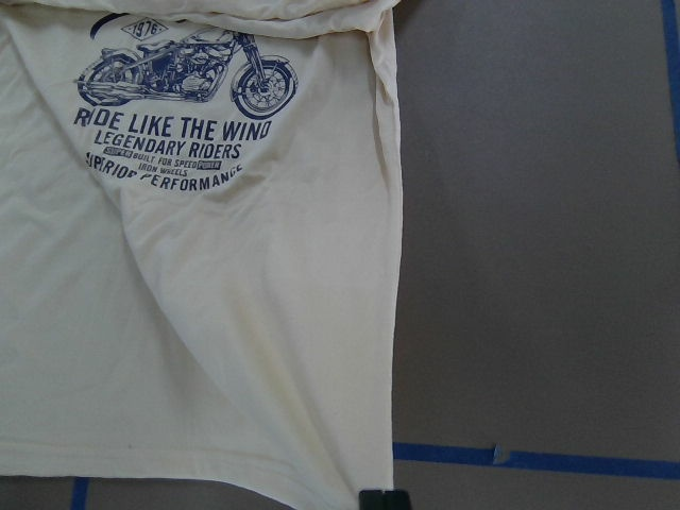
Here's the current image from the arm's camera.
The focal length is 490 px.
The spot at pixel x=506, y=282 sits 33 cm from the camera.
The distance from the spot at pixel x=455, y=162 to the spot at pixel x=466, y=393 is 16 cm.
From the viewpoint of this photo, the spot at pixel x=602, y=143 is 34 cm away.
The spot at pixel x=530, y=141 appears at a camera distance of 35 cm.
